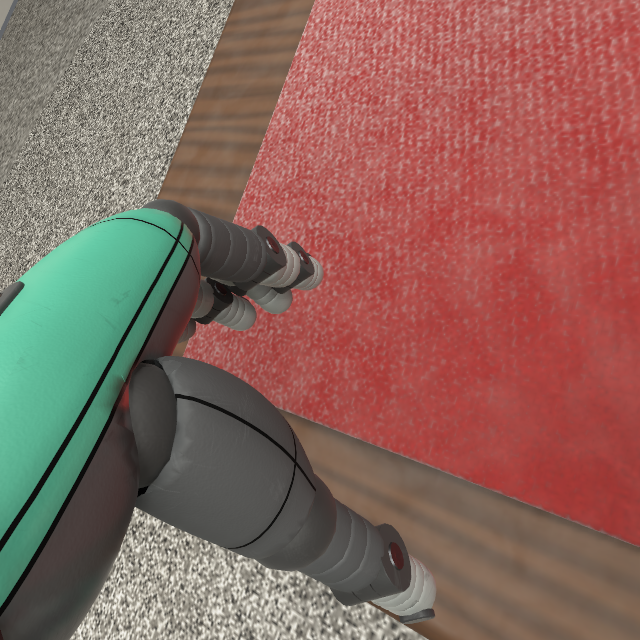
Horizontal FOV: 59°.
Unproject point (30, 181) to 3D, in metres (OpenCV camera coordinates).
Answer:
(-1.544, -0.739, 3.020)

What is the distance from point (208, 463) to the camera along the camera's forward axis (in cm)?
9.8

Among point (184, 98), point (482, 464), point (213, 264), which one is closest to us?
point (213, 264)

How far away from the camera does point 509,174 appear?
406 millimetres

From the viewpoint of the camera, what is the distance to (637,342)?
1.068ft

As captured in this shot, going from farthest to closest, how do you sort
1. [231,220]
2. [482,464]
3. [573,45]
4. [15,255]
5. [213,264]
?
1. [15,255]
2. [231,220]
3. [573,45]
4. [482,464]
5. [213,264]

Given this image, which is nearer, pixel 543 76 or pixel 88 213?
pixel 543 76

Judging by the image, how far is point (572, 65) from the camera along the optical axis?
0.403m

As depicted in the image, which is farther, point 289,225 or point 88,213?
point 88,213

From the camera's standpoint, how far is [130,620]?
5.436ft

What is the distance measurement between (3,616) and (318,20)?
627 millimetres

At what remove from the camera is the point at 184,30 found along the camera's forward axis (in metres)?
2.542

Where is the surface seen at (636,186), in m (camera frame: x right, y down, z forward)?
(0.197, -0.083, 0.352)

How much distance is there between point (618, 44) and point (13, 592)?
0.458m

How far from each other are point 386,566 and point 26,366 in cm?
9.8

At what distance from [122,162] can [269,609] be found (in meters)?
1.944

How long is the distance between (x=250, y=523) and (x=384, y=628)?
4.232 ft

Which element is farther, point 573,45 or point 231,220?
point 231,220

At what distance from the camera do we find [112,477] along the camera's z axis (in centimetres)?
8.3

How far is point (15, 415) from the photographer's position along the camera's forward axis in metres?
0.077

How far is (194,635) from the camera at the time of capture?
59.38 inches

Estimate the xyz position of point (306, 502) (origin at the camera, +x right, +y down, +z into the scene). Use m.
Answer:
(-0.003, 0.038, 0.117)

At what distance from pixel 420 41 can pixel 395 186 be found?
141 millimetres
